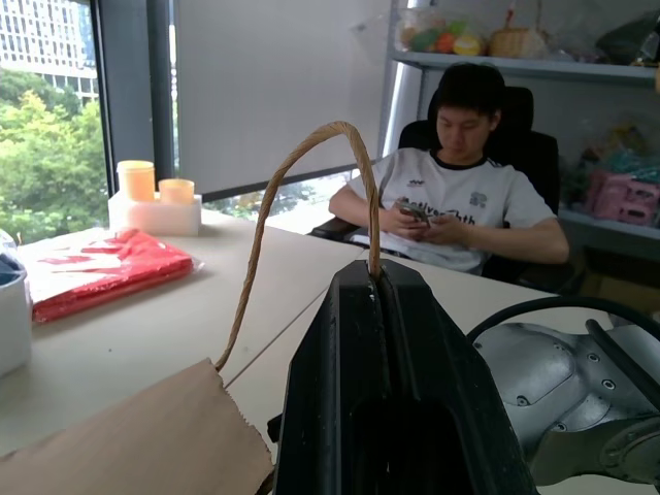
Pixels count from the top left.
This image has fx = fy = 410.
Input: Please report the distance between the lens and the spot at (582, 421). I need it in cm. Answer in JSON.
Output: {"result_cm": 17}
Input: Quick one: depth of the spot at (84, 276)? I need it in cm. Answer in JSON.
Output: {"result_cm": 50}
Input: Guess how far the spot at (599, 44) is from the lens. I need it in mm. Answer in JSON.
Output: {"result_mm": 1076}
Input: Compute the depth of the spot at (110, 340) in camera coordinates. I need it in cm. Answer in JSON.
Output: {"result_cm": 44}
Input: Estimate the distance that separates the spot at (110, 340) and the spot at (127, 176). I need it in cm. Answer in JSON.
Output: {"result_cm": 37}
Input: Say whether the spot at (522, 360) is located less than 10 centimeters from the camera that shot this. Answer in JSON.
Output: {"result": false}
